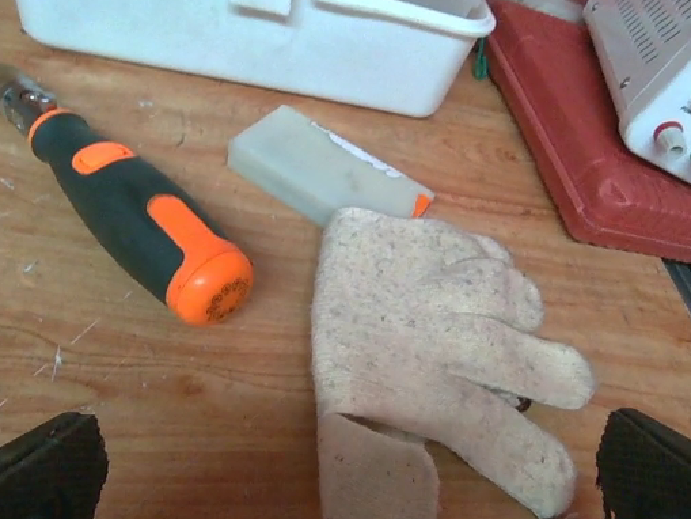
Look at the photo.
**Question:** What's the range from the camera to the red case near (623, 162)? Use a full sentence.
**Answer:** The red case near (623, 162) appears at a camera distance of 29.5 cm.

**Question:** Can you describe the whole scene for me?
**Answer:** A wooden work surface holds a pale, speckled fabric glove, a tool with a dark and orange handle, and a translucent whitish block with an orange mark at one corner. Behind them are a white plastic container, a red case-like object and part of a light-coloured device with vents and a knob. Two dark gripper tips show at the lower corners.

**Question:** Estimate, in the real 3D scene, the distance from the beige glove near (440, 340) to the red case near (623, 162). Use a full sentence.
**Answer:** The red case near (623, 162) lies at a distance from the beige glove near (440, 340) of about 17.0 cm.

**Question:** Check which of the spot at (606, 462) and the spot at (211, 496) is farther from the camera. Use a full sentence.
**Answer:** Depth comparison of the spot at (606, 462) and the spot at (211, 496): the farther is the spot at (211, 496).

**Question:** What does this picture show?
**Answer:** It shows a wooden tabletop with a work glove, an orange and dark-handled tool, a pale block, a white container and a red case-like object, seen from between two dark gripper tips.

